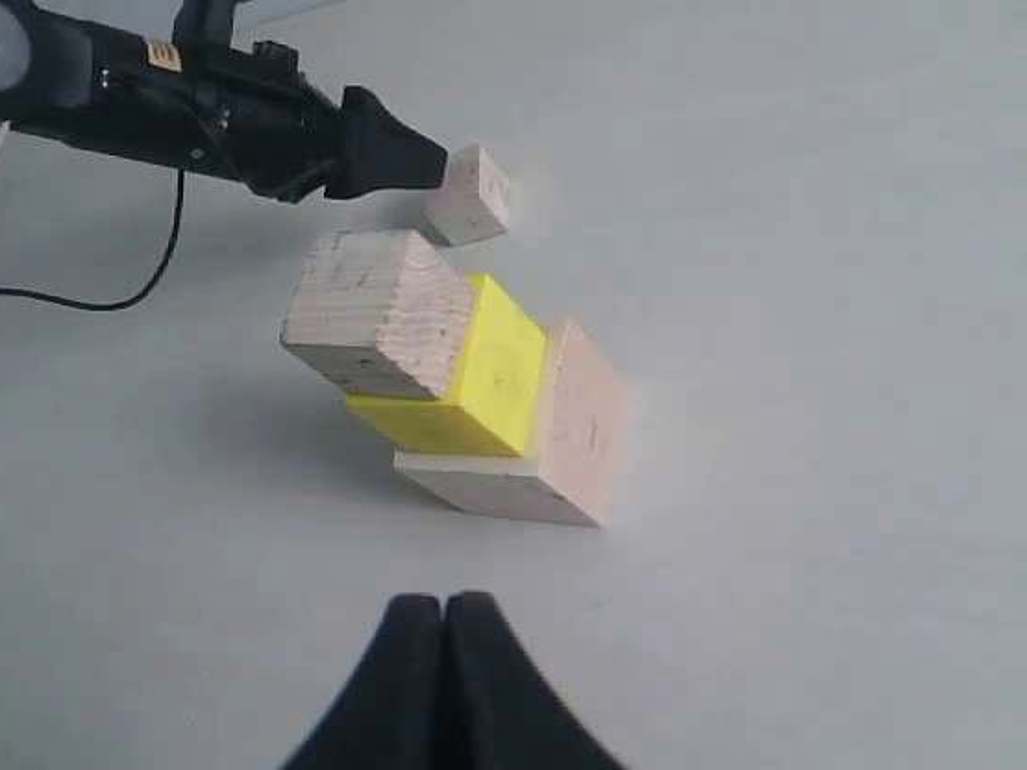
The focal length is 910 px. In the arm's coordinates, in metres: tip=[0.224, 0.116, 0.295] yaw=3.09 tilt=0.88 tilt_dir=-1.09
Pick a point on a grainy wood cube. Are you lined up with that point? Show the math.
Grainy wood cube: pixel (380, 313)
Spot straight below the gripper: (828, 741)
Error right in the picture ~ -0.103 m
Error up in the picture ~ 0.138 m
Picture right, in the arm's axes = (cos(yaw), sin(yaw)) = (cos(3.09), sin(3.09)) = (-0.999, 0.052)
Picture up, in the arm's axes = (-sin(yaw), cos(yaw)) = (-0.052, -0.999)
Move = error right * picture right + error up * picture up = -0.103 * (-0.999, 0.052) + 0.138 * (-0.052, -0.999) = (0.096, -0.143) m
Target = tip + move = (0.224, 0.116) + (0.096, -0.143) = (0.320, -0.027) m
Length of the move = sqrt(0.096**2 + (-0.143)**2) = 0.172 m
Lined up (within 0.02 m)? 0.172 >= 0.02, so no
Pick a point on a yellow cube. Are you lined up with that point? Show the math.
Yellow cube: pixel (482, 417)
Spot straight below the gripper: (828, 741)
Error right in the picture ~ -0.097 m
Error up in the picture ~ 0.119 m
Picture right, in the arm's axes = (cos(yaw), sin(yaw)) = (cos(3.09), sin(3.09)) = (-0.999, 0.052)
Picture up, in the arm's axes = (-sin(yaw), cos(yaw)) = (-0.052, -0.999)
Move = error right * picture right + error up * picture up = -0.097 * (-0.999, 0.052) + 0.119 * (-0.052, -0.999) = (0.091, -0.124) m
Target = tip + move = (0.224, 0.116) + (0.091, -0.124) = (0.315, -0.008) m
Length of the move = sqrt(0.091**2 + (-0.124)**2) = 0.154 m
Lined up (within 0.02 m)? 0.154 >= 0.02, so no
